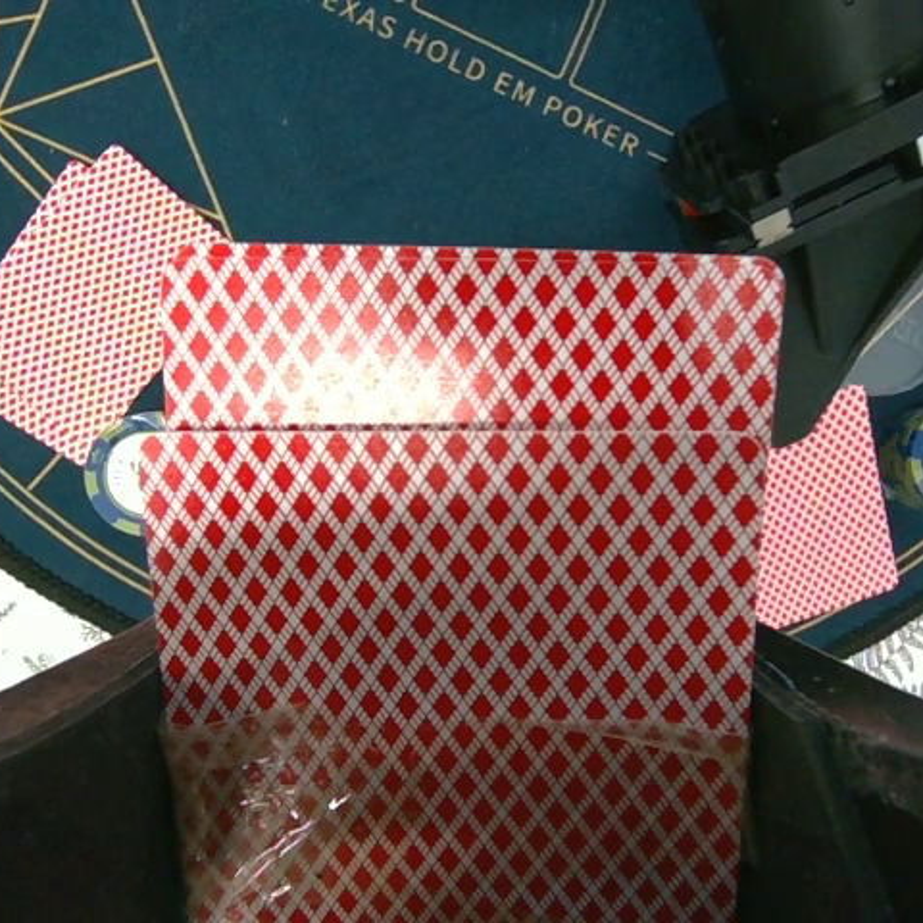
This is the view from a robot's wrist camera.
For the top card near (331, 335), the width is 17 mm.
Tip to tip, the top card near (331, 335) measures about 62 mm.
